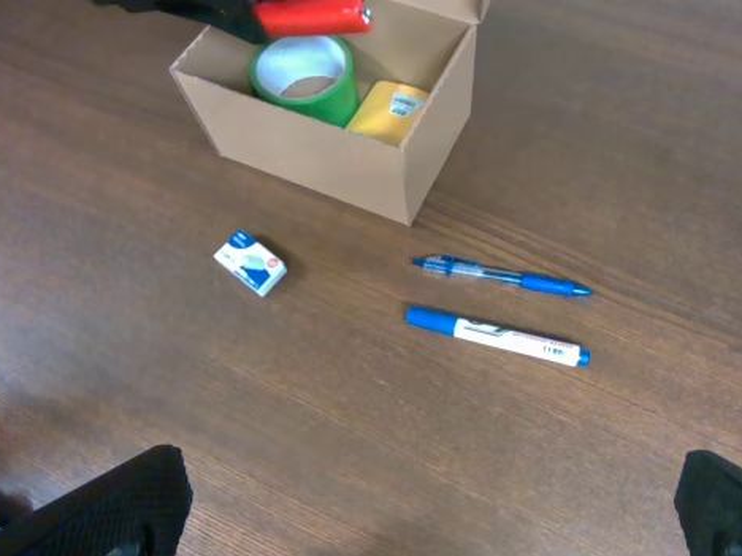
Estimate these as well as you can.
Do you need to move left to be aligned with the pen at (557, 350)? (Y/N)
N

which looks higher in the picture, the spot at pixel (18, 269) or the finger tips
The spot at pixel (18, 269) is higher in the picture.

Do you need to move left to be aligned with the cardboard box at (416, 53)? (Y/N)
Y

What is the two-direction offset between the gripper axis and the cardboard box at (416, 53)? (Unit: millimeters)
Move the gripper 19 mm to the left and 69 mm up.

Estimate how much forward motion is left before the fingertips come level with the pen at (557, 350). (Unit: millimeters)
253 mm or so.

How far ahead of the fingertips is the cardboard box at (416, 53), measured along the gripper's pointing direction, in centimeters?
Still 41 cm.

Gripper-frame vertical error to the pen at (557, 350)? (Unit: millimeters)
In the gripper frame, the vertical correction needed to align with the pen at (557, 350) is 131 mm down.

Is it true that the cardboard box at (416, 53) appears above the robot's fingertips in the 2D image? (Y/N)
Y.

